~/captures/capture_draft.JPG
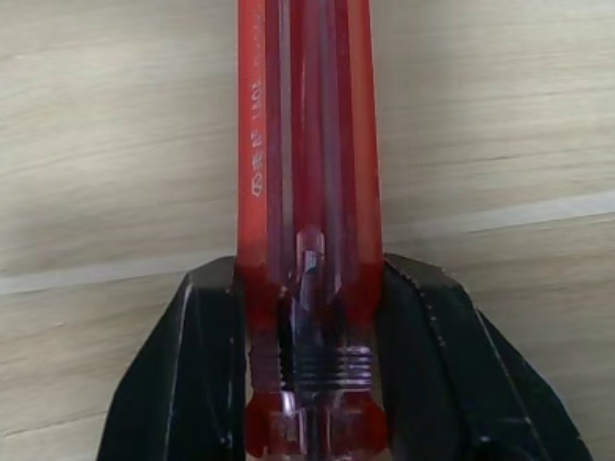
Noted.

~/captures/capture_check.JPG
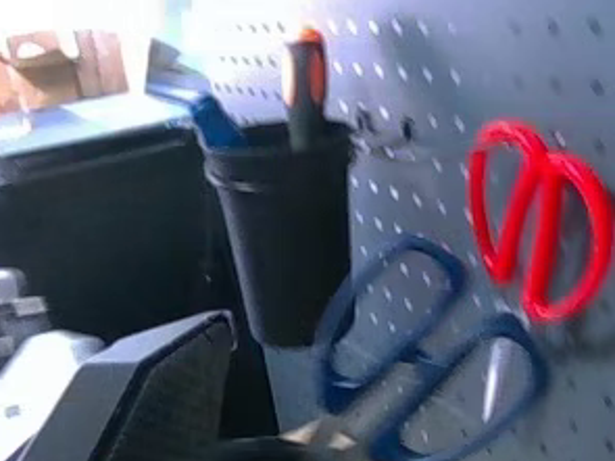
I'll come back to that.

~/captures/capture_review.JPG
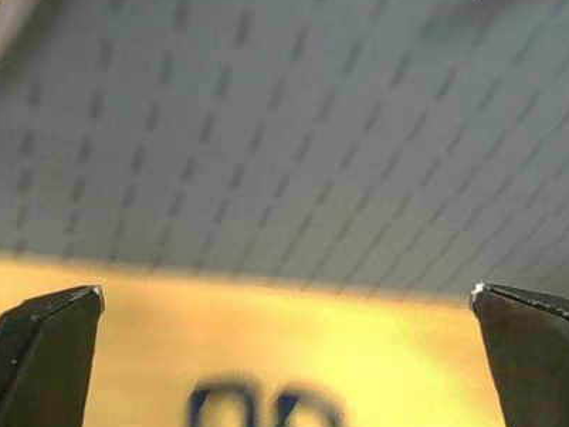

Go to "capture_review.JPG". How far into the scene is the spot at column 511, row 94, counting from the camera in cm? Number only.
27.0
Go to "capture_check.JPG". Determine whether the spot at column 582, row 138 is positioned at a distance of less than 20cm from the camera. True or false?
False.
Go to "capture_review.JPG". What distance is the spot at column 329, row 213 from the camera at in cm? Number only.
31.1
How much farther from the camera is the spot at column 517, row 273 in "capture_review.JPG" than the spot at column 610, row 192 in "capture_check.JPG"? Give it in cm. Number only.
4.9
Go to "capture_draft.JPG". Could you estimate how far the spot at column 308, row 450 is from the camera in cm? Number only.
8.9
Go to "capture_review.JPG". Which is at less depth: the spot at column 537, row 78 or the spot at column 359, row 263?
spot at column 537, row 78
